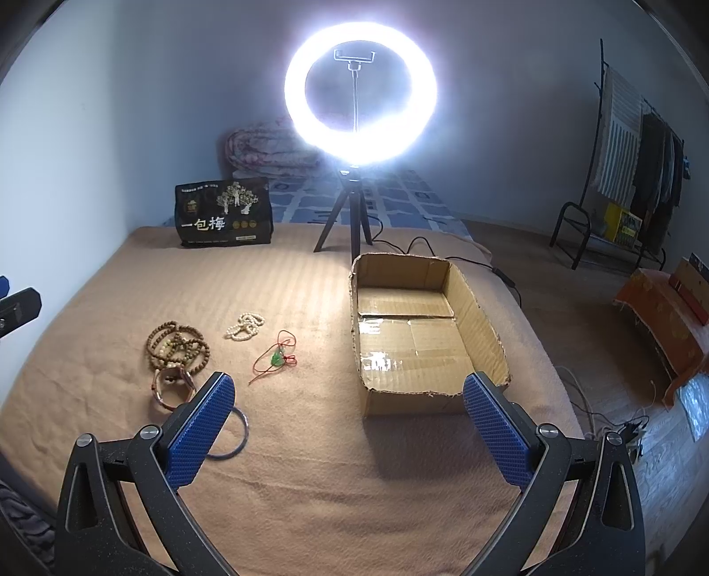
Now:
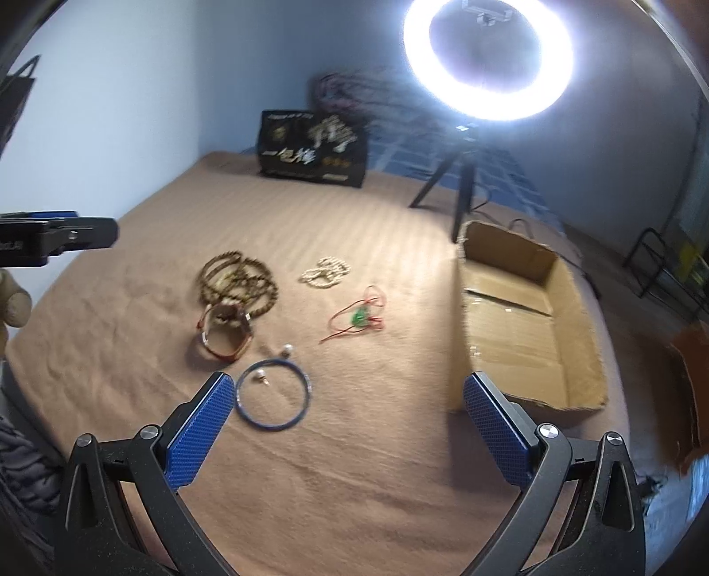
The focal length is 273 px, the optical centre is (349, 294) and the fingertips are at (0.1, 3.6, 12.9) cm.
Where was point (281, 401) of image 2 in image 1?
[227, 435]
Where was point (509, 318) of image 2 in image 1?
[411, 330]
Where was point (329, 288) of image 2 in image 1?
[250, 339]
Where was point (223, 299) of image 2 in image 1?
[168, 364]
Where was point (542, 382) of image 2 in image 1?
[450, 377]
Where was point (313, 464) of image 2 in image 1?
[261, 479]
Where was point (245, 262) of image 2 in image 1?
[179, 329]
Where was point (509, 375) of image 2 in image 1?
[416, 378]
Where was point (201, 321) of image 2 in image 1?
[154, 383]
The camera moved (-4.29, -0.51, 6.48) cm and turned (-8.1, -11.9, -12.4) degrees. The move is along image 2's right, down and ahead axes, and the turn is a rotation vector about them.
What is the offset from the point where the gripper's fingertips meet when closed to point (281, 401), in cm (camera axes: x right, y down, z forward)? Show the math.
In image 1: (227, 435)
Lens distortion: too large to triangulate
Estimated depth ≈ 22.4 cm
Right of the camera ≈ -6.0 cm
Down from the camera ≈ 9.4 cm
Offset = (right, down, depth) − fingertips = (-6.0, 9.4, 22.4) − (0.1, 3.6, 12.9) = (-6.1, 5.8, 9.5) cm
Between the fingers? no
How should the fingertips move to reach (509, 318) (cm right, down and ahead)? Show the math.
In image 1: (411, 330)
Lens distortion: too large to triangulate
Estimated depth ≈ 30.3 cm
Right of the camera ≈ 20.3 cm
Down from the camera ≈ 3.1 cm
Offset = (right, down, depth) − fingertips = (20.3, 3.1, 30.3) − (0.1, 3.6, 12.9) = (20.2, -0.5, 17.4) cm
Between the fingers? no
